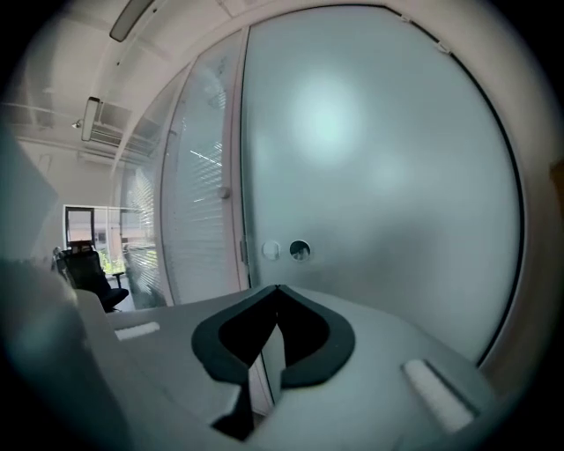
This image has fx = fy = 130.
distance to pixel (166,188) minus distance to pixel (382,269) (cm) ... 22
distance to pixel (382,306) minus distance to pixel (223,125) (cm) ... -10
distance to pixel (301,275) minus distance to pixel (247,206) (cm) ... -4
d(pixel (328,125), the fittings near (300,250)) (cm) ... 25
